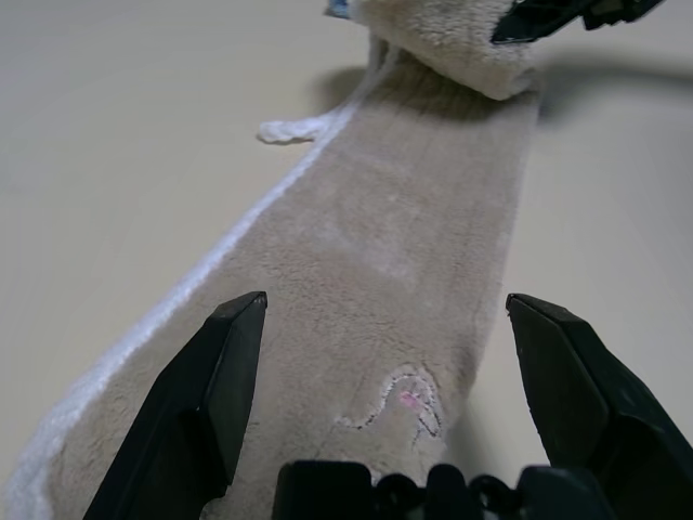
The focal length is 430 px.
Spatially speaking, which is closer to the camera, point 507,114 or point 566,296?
point 566,296

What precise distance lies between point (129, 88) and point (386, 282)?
27.9cm

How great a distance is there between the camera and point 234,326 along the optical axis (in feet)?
0.316

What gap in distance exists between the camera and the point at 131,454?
0.064 m

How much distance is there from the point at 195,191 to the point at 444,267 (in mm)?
146

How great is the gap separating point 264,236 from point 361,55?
252 millimetres

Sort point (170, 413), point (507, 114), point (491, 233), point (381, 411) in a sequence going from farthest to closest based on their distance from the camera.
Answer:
point (507, 114), point (491, 233), point (381, 411), point (170, 413)

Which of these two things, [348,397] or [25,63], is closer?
[348,397]

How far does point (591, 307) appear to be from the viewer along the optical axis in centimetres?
19.1

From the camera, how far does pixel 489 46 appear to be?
0.809ft

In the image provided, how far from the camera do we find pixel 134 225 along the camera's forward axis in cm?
22.3

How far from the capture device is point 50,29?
1.384 feet

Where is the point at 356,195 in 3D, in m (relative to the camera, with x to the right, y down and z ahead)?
(0.006, -0.036, 0.231)

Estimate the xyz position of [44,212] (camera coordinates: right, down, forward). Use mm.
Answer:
(-163, -27, 229)

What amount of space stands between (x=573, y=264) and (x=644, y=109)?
0.662ft

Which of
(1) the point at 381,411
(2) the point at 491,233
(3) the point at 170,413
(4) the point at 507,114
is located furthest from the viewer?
(4) the point at 507,114

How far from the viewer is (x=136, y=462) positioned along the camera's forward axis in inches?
2.47

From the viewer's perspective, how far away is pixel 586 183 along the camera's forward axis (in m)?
0.256

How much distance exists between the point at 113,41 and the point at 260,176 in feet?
0.901

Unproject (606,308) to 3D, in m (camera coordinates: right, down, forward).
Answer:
(0.117, 0.020, 0.191)

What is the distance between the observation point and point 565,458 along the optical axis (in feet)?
0.277

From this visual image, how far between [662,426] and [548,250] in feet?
0.519
